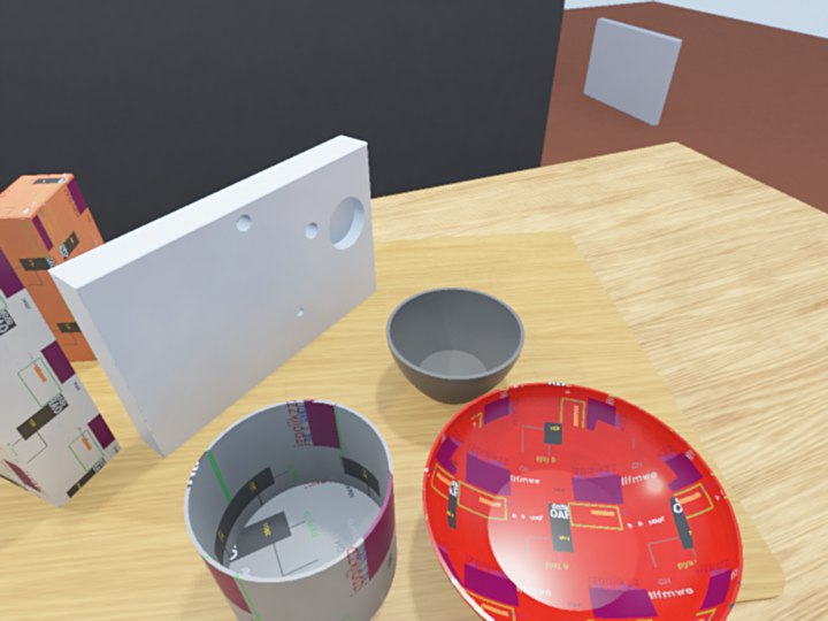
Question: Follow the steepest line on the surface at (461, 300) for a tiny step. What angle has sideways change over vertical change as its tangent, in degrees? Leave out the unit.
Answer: 13

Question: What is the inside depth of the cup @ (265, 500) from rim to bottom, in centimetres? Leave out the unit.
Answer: 7

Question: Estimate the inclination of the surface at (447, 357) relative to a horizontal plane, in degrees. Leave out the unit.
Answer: 0

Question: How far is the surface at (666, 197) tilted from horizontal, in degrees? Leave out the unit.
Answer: 0

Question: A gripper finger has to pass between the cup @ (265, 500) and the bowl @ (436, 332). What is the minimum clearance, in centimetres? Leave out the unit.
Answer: 6

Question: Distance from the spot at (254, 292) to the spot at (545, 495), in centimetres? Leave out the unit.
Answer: 20

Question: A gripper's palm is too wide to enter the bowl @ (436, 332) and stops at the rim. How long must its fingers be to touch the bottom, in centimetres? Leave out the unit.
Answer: 4

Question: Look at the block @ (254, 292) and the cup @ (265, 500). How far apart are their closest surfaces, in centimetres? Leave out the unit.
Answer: 7

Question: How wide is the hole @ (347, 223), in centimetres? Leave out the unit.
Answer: 4

